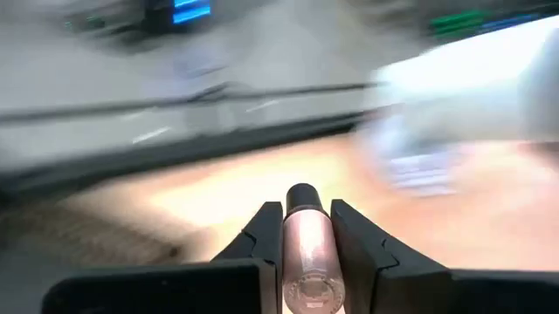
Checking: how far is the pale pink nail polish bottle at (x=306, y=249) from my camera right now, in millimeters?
82 millimeters

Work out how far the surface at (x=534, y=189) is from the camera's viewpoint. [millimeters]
442 millimeters

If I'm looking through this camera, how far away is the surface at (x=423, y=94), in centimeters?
27.1 centimeters

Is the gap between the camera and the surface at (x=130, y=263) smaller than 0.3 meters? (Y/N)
Y

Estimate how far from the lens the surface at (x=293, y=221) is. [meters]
0.090 meters

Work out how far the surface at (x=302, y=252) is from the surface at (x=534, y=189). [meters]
0.535 meters

